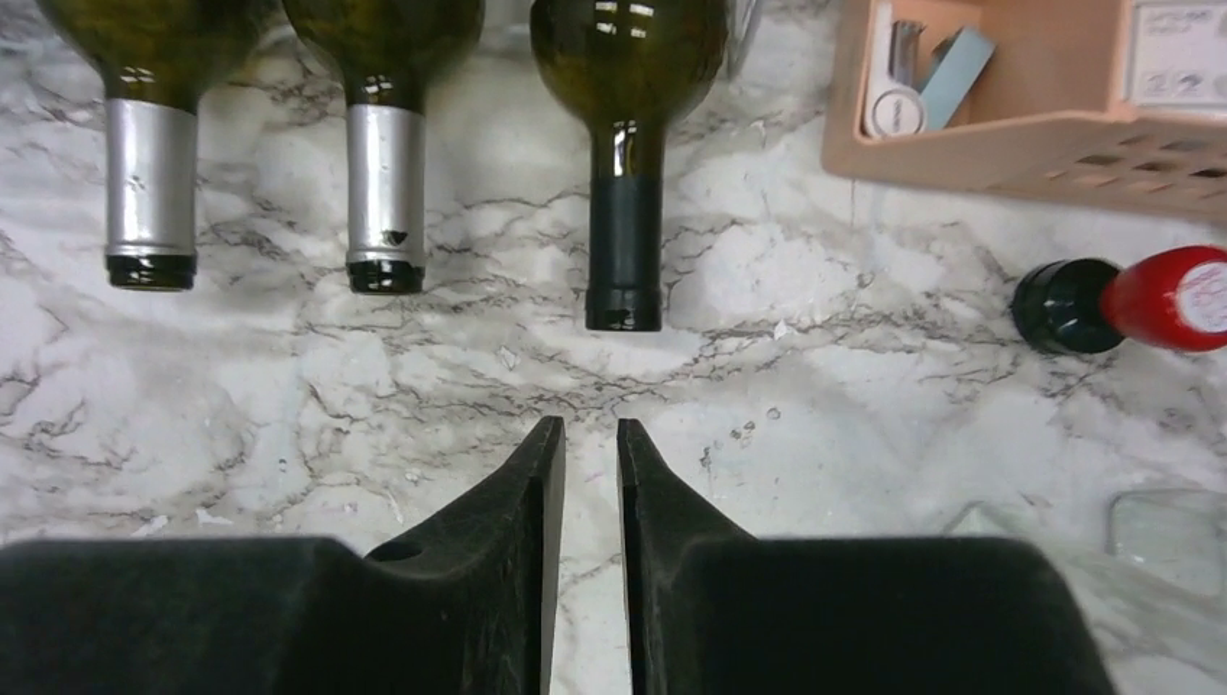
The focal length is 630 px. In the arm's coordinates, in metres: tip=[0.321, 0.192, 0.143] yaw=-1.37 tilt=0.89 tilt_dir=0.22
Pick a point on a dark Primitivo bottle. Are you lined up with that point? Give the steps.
Dark Primitivo bottle: pixel (164, 47)
Where the gripper would land if it went straight down: (614, 400)
Offset right in the picture ~ -0.161 m
Offset up in the picture ~ 0.132 m
Picture right, in the arm's axes = (cos(yaw), sin(yaw)) = (cos(-1.37), sin(-1.37)) = (0.199, -0.980)
Picture up, in the arm's axes = (-sin(yaw), cos(yaw)) = (0.980, 0.199)
Move = offset right * picture right + offset up * picture up = -0.161 * (0.199, -0.980) + 0.132 * (0.980, 0.199) = (0.097, 0.184) m
Target = tip + move = (0.321, 0.192) + (0.097, 0.184) = (0.418, 0.376) m
Length of the move = sqrt(0.097**2 + 0.184**2) = 0.208 m
Lined up (within 0.02 m)? 0.208 >= 0.02, so no
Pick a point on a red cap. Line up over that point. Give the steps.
Red cap: pixel (1165, 297)
Where the gripper would land if it went straight down: (614, 400)
Offset right in the picture ~ 0.183 m
Offset up in the picture ~ 0.036 m
Picture right, in the arm's axes = (cos(yaw), sin(yaw)) = (cos(-1.37), sin(-1.37)) = (0.199, -0.980)
Picture up, in the arm's axes = (-sin(yaw), cos(yaw)) = (0.980, 0.199)
Move = offset right * picture right + offset up * picture up = 0.183 * (0.199, -0.980) + 0.036 * (0.980, 0.199) = (0.072, -0.172) m
Target = tip + move = (0.321, 0.192) + (0.072, -0.172) = (0.393, 0.020) m
Length of the move = sqrt(0.072**2 + (-0.172)**2) = 0.186 m
Lined up before the move (within 0.02 m)? 0.186 >= 0.02, so no
